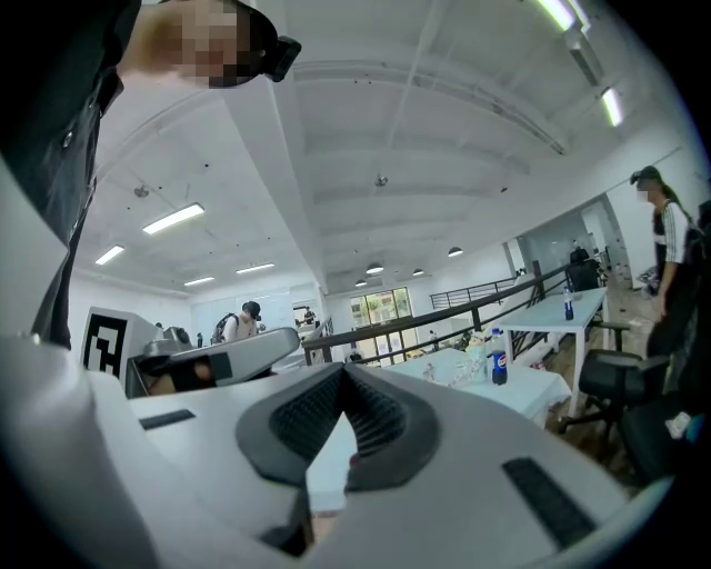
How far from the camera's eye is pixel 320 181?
116.77 inches

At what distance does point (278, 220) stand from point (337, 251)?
2.737 meters

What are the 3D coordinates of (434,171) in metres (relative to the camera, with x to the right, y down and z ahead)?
(1.854, -2.471, 3.059)

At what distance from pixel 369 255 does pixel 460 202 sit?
372.7 cm

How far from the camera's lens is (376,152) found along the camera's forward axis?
7.812ft

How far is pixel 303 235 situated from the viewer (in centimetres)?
196.1

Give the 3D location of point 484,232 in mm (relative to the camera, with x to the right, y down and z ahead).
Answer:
(4563, -1758, 4694)

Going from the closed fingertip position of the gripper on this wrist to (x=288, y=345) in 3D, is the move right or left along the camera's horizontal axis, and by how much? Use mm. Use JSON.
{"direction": "left", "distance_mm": 56}

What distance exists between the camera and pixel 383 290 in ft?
23.161

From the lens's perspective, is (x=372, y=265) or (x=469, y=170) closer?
(x=469, y=170)

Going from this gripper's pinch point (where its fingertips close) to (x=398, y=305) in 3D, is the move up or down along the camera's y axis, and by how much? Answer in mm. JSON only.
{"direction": "down", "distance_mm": 816}

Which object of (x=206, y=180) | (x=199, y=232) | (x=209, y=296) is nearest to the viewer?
(x=206, y=180)

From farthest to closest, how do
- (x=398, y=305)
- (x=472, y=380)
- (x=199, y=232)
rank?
(x=398, y=305) > (x=199, y=232) > (x=472, y=380)

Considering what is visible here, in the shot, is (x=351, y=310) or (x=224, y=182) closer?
(x=224, y=182)

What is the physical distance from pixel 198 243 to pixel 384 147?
5120 mm

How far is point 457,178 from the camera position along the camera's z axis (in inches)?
129.01

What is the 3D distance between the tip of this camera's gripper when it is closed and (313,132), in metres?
2.898

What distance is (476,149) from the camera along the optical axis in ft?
7.679

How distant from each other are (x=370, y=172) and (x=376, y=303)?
5055 millimetres

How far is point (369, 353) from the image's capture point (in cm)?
833.2

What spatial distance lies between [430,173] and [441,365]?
3.882 metres

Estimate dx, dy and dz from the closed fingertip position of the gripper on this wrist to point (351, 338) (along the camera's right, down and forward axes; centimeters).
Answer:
(1.8, 34.4, 110.5)

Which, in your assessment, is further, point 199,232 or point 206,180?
point 199,232

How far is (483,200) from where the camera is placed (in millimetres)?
4365

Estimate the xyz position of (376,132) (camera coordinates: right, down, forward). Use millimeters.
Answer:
(397, -2320, 2049)

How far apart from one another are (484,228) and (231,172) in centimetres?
696.9

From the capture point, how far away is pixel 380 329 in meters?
1.253
